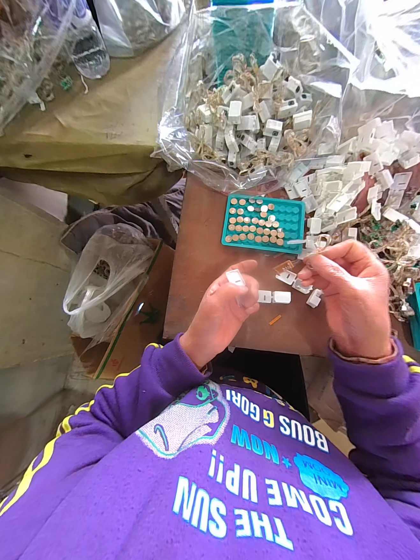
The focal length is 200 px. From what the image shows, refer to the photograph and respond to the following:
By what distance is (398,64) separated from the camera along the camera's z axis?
226 millimetres

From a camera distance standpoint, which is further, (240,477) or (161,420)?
(161,420)

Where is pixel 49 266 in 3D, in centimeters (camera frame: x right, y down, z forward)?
(-52.7, -4.5, 65.9)

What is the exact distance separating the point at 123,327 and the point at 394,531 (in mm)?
555

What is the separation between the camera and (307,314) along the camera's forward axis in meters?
0.311

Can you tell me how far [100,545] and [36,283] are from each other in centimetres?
67.7

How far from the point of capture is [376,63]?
0.819 feet

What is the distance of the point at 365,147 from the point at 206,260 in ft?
0.956

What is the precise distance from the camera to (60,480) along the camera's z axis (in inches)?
6.44

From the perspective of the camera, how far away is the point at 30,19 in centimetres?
26.4

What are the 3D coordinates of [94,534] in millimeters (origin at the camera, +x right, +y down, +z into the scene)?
(-76, 169, 133)

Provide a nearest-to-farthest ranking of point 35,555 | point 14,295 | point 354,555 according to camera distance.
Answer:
point 35,555 < point 354,555 < point 14,295

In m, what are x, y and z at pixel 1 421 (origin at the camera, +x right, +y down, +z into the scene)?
(-0.702, 0.479, 0.675)

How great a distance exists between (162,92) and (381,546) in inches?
24.75

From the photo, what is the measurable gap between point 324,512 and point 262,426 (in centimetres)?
8.0

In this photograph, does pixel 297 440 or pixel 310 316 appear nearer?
pixel 297 440

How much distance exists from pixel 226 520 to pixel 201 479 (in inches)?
1.16

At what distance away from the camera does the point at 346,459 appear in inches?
8.94

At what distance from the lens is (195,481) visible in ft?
0.526

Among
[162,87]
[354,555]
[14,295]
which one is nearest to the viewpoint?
[354,555]

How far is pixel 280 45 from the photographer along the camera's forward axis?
31.2 cm

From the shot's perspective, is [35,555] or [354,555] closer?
[35,555]

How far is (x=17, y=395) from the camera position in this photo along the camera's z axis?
2.511 feet
